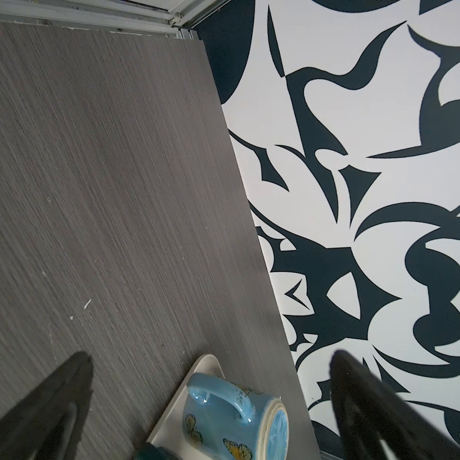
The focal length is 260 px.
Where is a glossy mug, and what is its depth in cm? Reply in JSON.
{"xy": [235, 420], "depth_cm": 30.5}
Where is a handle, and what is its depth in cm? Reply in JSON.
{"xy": [204, 385], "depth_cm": 31.2}
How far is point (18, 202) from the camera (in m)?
0.220
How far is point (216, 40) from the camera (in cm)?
48.8
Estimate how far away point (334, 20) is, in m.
0.392
